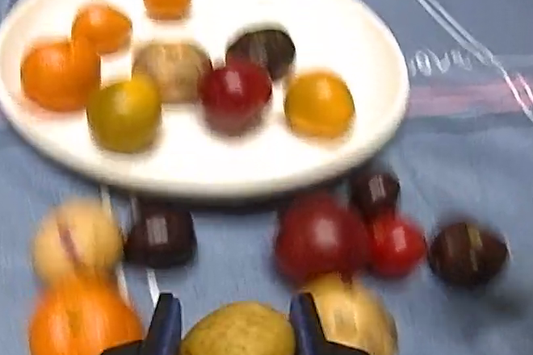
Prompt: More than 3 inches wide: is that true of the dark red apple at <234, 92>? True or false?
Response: False

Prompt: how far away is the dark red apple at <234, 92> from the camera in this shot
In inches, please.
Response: About 9.8 inches

